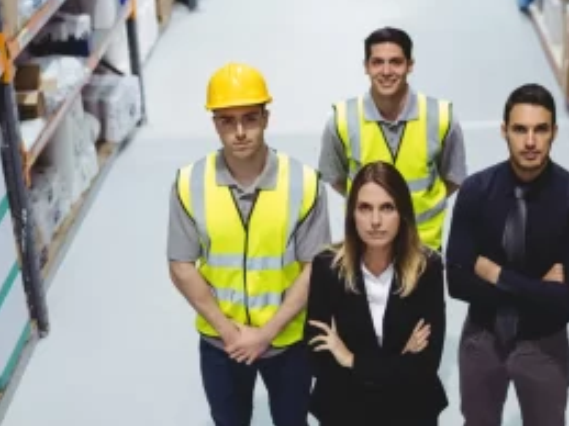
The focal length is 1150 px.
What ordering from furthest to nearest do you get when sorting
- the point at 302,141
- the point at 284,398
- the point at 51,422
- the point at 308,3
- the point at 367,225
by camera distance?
the point at 308,3 > the point at 302,141 > the point at 51,422 > the point at 284,398 > the point at 367,225

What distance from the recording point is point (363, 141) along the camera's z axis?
3.90m

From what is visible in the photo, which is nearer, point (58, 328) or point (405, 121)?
point (405, 121)

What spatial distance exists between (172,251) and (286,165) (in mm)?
416

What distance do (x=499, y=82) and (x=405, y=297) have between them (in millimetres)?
5172

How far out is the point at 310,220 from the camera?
332 centimetres

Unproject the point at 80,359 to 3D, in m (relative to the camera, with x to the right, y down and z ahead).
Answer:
(-0.86, 0.62, 4.97)

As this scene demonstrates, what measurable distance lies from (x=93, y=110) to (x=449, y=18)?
3429 mm

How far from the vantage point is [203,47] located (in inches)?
347

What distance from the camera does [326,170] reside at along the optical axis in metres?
4.01

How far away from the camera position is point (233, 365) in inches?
137

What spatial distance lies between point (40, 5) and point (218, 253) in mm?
2448

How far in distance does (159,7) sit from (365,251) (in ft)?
21.1

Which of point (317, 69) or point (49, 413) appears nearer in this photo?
point (49, 413)

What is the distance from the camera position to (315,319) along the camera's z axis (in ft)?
9.98

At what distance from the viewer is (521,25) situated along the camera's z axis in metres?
9.01

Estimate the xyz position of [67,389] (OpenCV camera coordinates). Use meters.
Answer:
(-0.88, 0.72, 4.76)

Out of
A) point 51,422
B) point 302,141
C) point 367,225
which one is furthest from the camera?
point 302,141

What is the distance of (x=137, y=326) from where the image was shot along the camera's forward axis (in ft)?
17.0

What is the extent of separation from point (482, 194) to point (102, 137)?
414 centimetres

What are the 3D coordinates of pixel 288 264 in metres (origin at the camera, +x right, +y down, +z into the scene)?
(0.01, 0.15, 3.34)

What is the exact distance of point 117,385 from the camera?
477 cm

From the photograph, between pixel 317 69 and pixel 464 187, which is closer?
pixel 464 187
